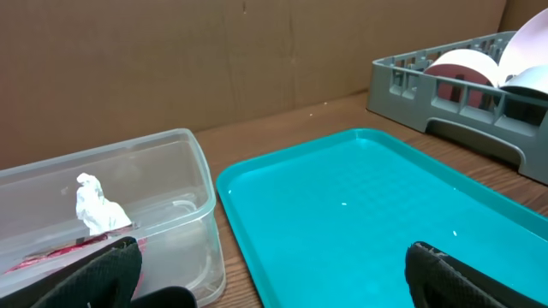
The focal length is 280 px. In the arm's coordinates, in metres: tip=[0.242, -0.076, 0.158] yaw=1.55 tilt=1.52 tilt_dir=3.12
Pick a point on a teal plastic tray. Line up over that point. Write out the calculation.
Teal plastic tray: pixel (336, 200)
Where the gripper would land: below the picture
Error right in the picture ≈ 0.068 m
Error up in the picture ≈ 0.221 m
Picture right, in the arm's axes = (cos(yaw), sin(yaw)) = (cos(1.55), sin(1.55)) = (0.021, 1.000)
Picture up, in the arm's axes = (-sin(yaw), cos(yaw)) = (-1.000, 0.021)
Move = error right × picture right + error up × picture up = 0.068 × (0.021, 1.000) + 0.221 × (-1.000, 0.021) = (-0.220, 0.073) m
Target = tip + move = (0.242, -0.076) + (-0.220, 0.073) = (0.022, -0.003) m
Length of the move = √((-0.220)² + 0.073²) = 0.232 m
Lined up already (within 0.02 m)? 0.232 ≥ 0.02, so no
